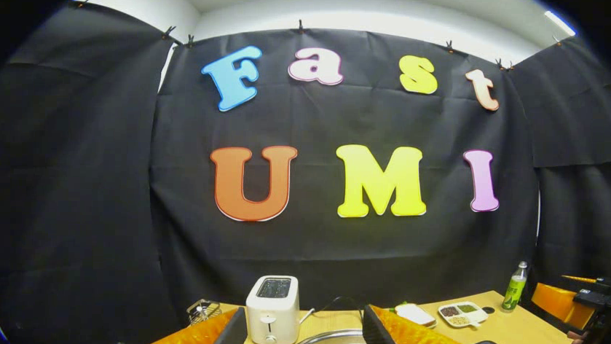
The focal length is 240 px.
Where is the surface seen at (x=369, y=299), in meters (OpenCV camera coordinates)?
(0.238, 0.523, 0.709)

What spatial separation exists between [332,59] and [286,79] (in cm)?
23.3

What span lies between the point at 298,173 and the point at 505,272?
1.055 metres

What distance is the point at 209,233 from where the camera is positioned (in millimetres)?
747

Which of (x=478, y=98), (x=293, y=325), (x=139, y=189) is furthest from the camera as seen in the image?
(x=478, y=98)

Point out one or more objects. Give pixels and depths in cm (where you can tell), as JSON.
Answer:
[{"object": "toaster", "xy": [272, 310], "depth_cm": 42.2}, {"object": "table", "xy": [524, 334]}, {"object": "wire holder", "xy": [202, 310]}]

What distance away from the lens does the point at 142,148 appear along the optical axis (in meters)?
0.724

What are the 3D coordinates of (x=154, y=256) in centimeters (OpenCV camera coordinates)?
(-55.8, 31.8, 66.4)

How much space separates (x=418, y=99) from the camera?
0.879 m

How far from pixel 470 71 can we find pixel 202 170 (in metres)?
1.383

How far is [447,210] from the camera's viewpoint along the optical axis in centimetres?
77.7

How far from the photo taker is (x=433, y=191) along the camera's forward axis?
0.805 m

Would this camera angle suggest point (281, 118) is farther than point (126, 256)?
Yes

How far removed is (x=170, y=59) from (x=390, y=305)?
159.8 cm

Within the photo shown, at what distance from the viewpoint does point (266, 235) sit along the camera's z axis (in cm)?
76.1

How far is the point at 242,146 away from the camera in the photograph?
829 mm

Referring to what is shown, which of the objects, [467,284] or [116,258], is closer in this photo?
[116,258]

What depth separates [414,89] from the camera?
0.889 meters
